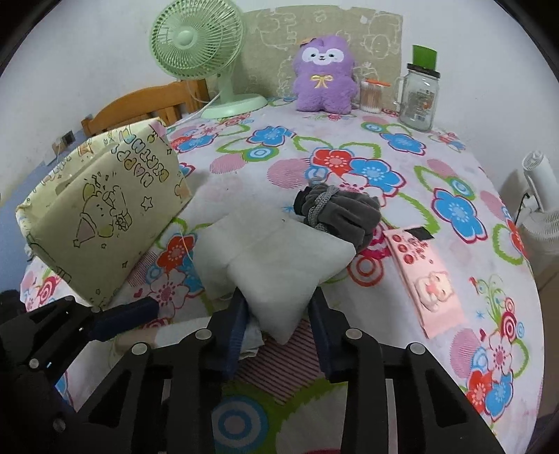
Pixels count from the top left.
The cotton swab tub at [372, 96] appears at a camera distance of 36.4 centimeters.
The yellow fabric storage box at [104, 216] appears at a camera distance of 12.0 centimeters.
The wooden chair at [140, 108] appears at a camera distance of 59.7 centimeters.
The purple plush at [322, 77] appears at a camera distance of 33.6 centimeters.
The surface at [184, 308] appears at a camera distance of 13.6 centimeters.
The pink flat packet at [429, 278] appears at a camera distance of 12.3 centimeters.
